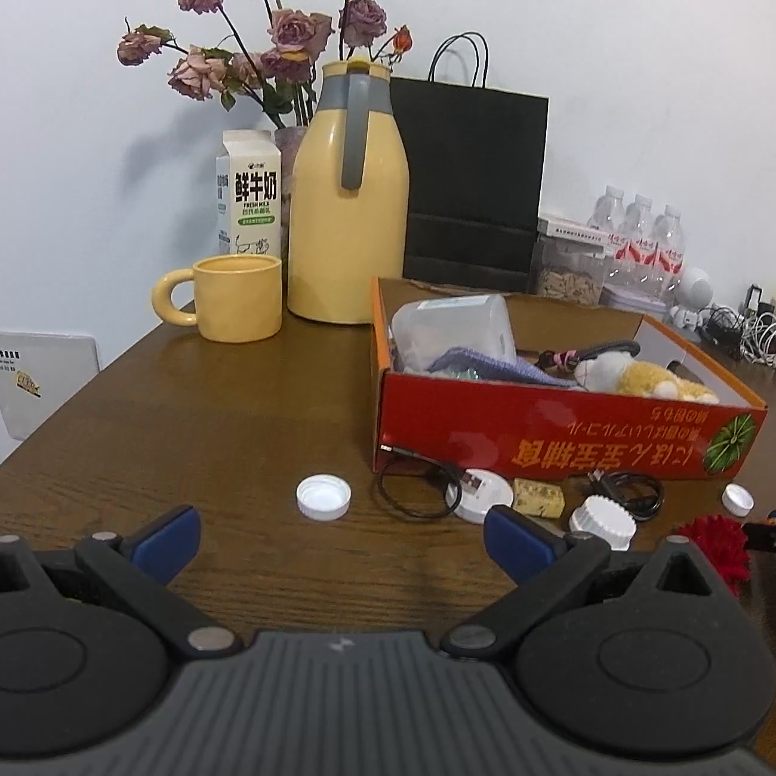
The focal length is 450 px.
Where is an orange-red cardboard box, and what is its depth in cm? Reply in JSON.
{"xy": [536, 432], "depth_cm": 25.0}
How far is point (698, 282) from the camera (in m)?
0.578
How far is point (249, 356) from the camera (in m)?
0.426
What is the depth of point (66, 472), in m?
0.253
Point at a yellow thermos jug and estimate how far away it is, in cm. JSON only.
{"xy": [350, 174], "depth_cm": 40.8}
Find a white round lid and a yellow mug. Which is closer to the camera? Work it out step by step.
White round lid: pixel (323, 496), depth ≈ 24.0 cm
Yellow mug: pixel (237, 292), depth ≈ 42.4 cm
Compare the depths: 24.0 < 42.4
Answer: white round lid
